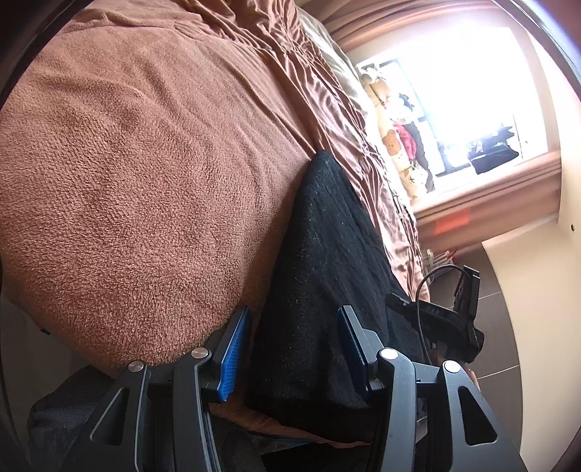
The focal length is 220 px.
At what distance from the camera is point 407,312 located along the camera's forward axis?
0.836 ft

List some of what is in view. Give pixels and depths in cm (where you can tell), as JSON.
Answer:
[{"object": "bright window", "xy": [472, 90]}, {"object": "bear-print pillow", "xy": [392, 142], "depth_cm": 145.4}, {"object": "brown blanket", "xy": [145, 181], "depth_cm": 8.8}]

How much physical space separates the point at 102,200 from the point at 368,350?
12.8cm

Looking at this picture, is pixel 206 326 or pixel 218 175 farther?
pixel 218 175

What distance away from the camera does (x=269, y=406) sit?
0.290ft

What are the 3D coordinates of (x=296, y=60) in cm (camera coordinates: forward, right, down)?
(40.7, 1.2, -47.6)

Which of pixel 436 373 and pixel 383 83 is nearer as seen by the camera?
pixel 436 373

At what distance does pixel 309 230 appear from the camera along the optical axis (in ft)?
0.528

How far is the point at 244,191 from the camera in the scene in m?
0.153

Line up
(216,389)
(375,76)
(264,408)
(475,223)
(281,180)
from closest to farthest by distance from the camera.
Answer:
(216,389), (264,408), (281,180), (375,76), (475,223)

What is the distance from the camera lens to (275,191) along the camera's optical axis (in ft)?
0.611

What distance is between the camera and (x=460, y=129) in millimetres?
1634

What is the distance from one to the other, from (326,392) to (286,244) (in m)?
0.095

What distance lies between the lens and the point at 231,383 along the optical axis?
0.247 ft

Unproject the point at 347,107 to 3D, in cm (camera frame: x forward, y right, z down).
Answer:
(72.6, 22.2, -56.2)

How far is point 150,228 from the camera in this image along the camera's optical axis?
86mm

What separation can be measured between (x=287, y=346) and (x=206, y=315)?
4.2 centimetres

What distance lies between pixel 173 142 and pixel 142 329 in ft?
0.338
